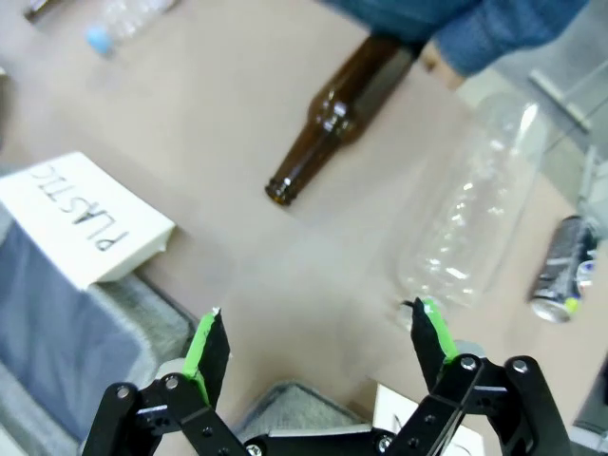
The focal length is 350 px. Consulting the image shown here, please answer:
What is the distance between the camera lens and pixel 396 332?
11.11 inches

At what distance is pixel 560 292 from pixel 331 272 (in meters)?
0.215

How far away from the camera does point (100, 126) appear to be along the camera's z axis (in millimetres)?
341

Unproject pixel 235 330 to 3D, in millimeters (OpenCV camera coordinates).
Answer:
(-55, 80, 290)

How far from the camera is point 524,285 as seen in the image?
0.919ft

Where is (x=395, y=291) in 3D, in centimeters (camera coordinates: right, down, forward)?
(8.4, 4.6, 28.9)

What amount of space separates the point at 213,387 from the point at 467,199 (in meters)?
0.272

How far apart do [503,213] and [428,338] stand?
8.99 inches

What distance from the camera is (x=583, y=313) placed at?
0.881 ft

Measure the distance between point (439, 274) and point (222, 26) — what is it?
1.193 ft

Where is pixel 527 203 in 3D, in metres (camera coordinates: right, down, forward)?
(0.225, -0.034, 0.288)

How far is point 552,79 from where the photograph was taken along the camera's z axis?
1045 mm

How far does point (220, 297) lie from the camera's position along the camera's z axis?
0.974ft

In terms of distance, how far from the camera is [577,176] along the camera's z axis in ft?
3.453

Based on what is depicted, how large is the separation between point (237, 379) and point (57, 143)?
13.59 inches

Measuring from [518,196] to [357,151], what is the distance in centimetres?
16.5

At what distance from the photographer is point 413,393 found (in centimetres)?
27.1

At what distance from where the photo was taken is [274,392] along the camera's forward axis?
0.277 metres
